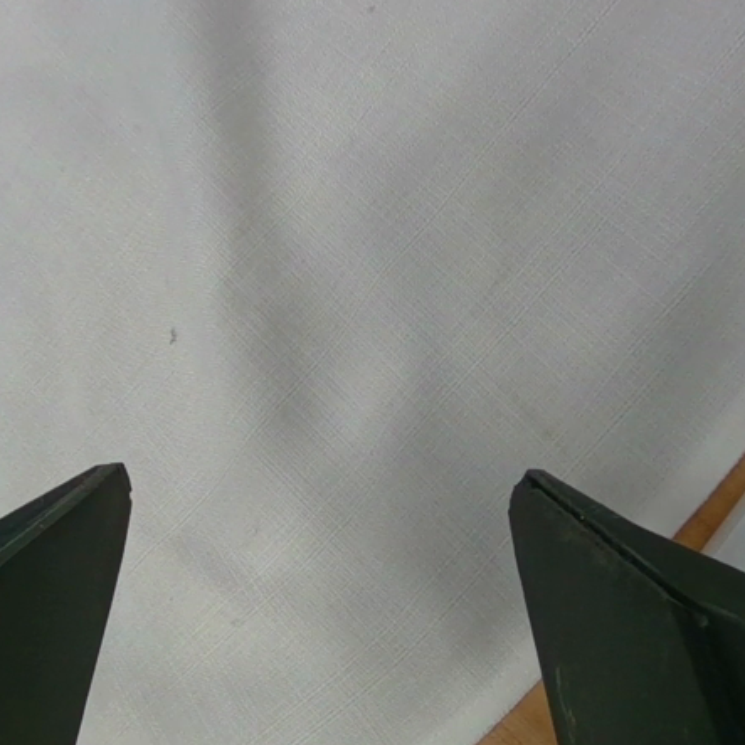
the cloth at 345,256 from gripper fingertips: 8.7 centimeters
